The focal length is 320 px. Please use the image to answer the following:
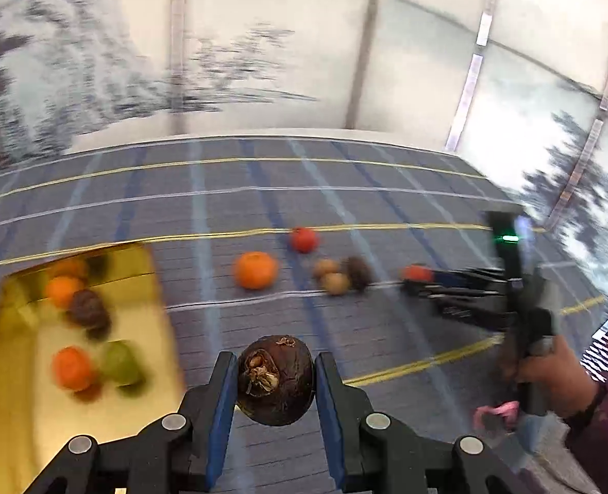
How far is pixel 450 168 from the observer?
2.421 feet

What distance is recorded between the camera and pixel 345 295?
1.130ft

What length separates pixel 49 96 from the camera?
0.50m

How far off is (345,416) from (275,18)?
0.84 meters

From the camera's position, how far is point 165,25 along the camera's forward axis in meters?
0.56

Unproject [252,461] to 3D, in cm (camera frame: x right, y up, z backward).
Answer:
(-3.6, -16.0, -19.6)

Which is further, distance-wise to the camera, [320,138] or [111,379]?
[320,138]

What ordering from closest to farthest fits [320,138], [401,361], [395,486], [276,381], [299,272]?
1. [395,486]
2. [276,381]
3. [401,361]
4. [299,272]
5. [320,138]

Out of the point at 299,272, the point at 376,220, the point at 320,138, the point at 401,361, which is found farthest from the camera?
the point at 320,138

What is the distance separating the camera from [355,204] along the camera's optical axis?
499 millimetres

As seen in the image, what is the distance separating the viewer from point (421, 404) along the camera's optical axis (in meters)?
0.25

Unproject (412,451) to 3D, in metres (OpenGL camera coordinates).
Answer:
(0.026, -0.045, -0.058)

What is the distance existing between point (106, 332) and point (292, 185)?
35.7 centimetres

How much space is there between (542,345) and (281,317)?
252 millimetres

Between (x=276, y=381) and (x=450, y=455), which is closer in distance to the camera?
(x=450, y=455)

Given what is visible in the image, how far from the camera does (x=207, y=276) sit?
333mm

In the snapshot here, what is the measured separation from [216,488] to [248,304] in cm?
18.0

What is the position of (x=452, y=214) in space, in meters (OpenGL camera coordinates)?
(0.274, 0.064, -0.541)

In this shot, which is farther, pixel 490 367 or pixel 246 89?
pixel 246 89

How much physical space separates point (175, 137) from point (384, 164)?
449 millimetres

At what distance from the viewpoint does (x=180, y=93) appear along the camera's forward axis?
688 millimetres

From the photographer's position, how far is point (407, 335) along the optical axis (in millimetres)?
315

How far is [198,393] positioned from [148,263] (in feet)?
0.84
